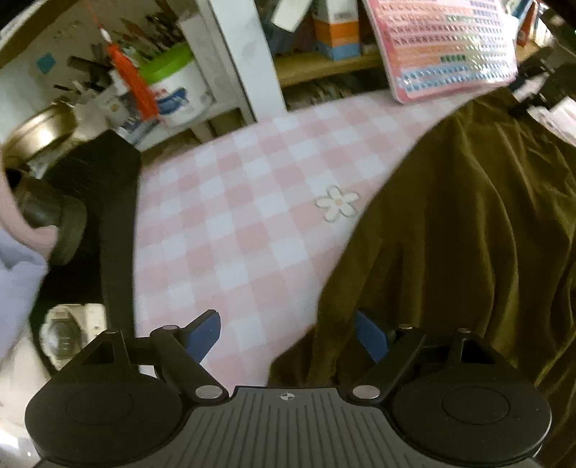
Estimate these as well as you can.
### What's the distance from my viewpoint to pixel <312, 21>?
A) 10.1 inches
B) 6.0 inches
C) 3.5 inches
A)

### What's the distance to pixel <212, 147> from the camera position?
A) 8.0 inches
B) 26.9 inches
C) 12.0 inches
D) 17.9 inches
C)

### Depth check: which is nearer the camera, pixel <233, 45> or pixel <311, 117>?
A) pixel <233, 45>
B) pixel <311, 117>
A)

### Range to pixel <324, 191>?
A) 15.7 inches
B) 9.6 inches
B)

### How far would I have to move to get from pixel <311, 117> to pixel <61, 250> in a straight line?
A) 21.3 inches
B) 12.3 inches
B)

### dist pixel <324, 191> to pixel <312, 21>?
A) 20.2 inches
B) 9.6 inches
B)

